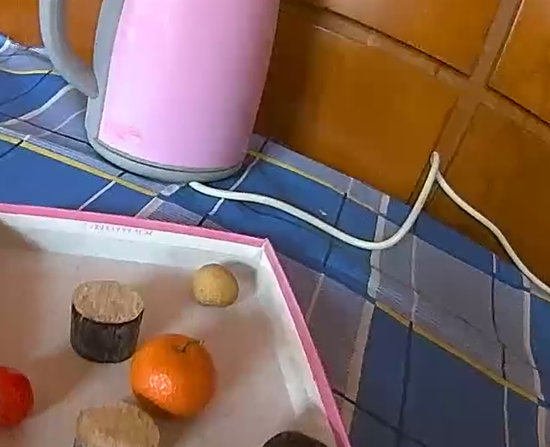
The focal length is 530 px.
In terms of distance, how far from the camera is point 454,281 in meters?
0.464

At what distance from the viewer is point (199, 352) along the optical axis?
0.725ft

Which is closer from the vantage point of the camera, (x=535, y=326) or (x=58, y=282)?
(x=58, y=282)

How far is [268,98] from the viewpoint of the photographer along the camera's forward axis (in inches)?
22.33

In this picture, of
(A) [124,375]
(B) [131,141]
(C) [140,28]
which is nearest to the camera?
(A) [124,375]

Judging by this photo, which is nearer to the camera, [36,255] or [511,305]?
[36,255]

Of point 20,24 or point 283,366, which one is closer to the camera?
point 283,366

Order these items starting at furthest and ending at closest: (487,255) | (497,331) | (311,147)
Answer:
(311,147)
(487,255)
(497,331)

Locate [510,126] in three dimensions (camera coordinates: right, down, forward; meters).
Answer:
(0.254, -0.110, 0.517)

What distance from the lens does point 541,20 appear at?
18.16 inches

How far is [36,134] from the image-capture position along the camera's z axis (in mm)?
421

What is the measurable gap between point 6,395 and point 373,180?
46.5 cm

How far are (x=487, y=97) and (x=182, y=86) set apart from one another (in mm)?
323

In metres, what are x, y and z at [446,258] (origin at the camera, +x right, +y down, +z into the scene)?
(0.169, 0.027, 0.496)

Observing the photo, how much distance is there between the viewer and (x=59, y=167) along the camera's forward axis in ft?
1.251

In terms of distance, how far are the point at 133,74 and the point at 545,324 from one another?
1.400 ft

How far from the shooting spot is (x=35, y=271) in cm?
27.0

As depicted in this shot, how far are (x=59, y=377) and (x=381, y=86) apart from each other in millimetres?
438

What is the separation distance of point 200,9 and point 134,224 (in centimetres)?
16.8

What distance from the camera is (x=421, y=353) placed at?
0.351 meters

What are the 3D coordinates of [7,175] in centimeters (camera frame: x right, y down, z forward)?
(-19.3, -4.1, 35.2)

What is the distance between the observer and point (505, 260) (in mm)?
525

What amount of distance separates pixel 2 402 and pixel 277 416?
0.132 m
